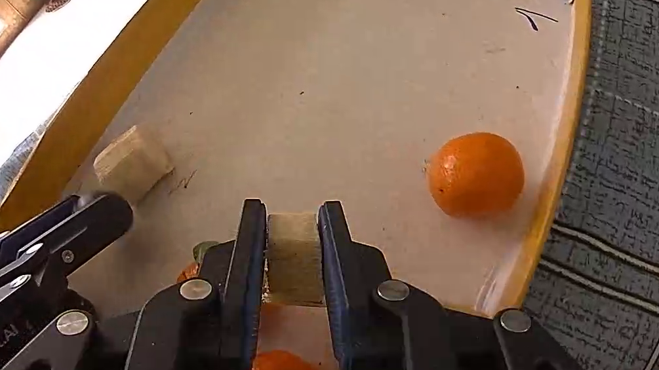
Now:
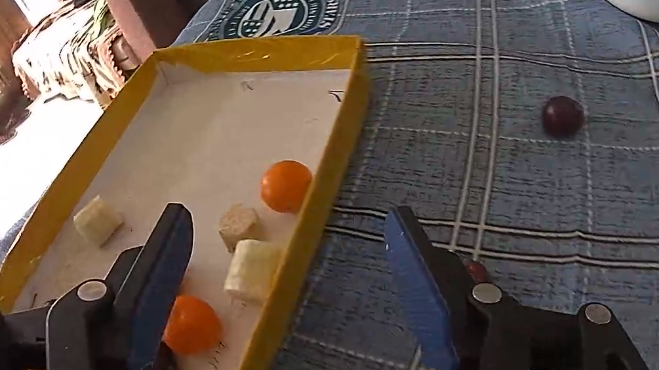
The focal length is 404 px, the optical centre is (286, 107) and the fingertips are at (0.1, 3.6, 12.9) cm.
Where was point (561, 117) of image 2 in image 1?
out of view
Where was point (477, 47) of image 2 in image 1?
out of view
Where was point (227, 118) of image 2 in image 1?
[352, 17]
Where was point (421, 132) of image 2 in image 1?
[652, 114]
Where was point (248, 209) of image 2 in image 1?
[395, 191]
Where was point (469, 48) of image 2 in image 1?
out of view
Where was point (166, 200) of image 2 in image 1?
[252, 145]
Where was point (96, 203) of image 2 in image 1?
[129, 140]
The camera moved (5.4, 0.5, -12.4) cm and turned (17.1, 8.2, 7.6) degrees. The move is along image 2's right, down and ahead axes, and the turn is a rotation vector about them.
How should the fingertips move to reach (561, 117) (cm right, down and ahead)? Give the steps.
In image 1: out of view, so can't triangulate
Depth ≈ 21.2 cm
Right of the camera ≈ 17.4 cm
Down from the camera ≈ 0.6 cm
From the fingertips = (right, down, depth) - fingertips = (17.4, 0.6, 21.2) - (0.1, 3.6, 12.9) = (17.3, -3.0, 8.3) cm
Between the fingers? no
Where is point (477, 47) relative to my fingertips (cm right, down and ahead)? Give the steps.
In image 1: out of view, so can't triangulate
Depth ≈ 29.3 cm
Right of the camera ≈ 15.2 cm
Down from the camera ≈ -4.8 cm
From the fingertips = (right, down, depth) - fingertips = (15.2, -4.8, 29.3) - (0.1, 3.6, 12.9) = (15.1, -8.4, 16.4) cm
Between the fingers? no
